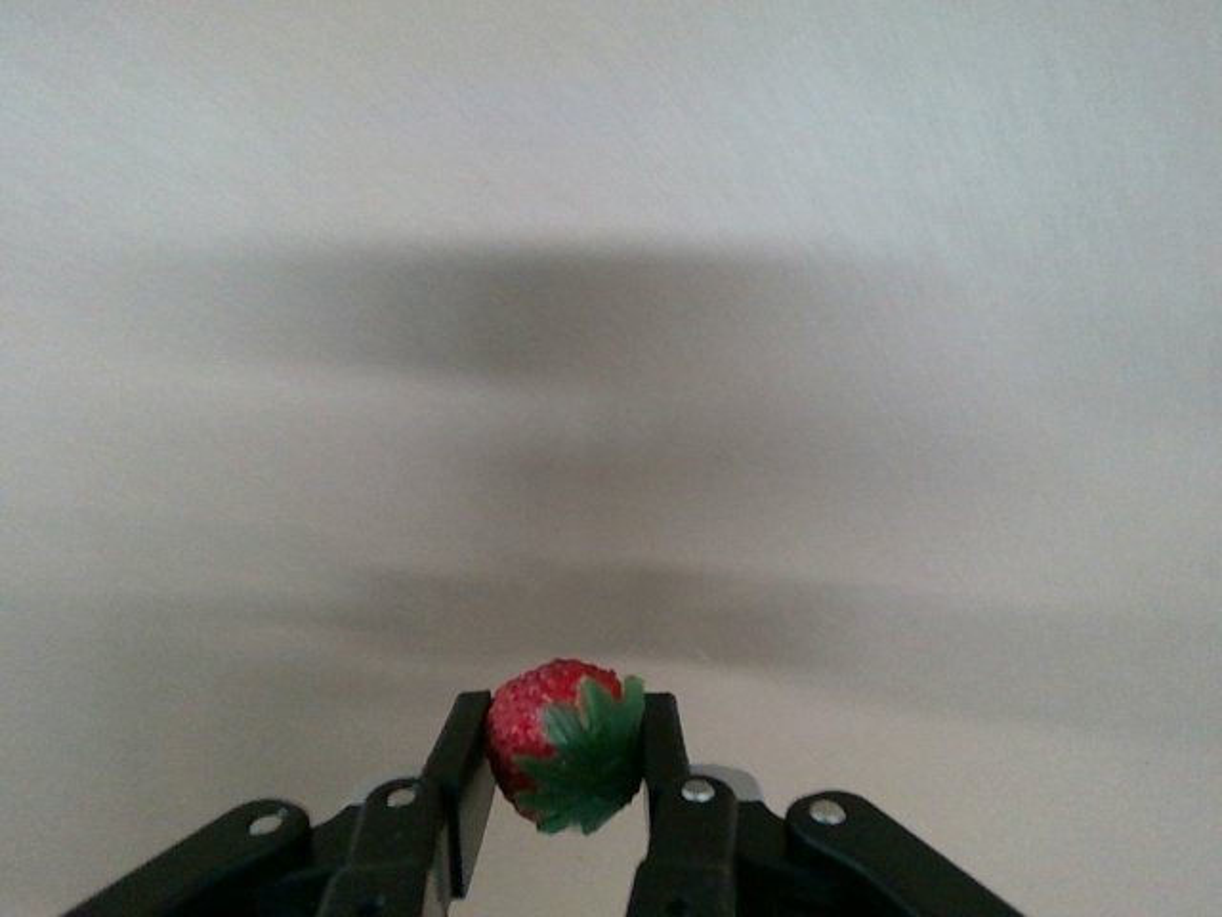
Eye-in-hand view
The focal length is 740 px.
how wide the small red strawberry is in millimeters? 28
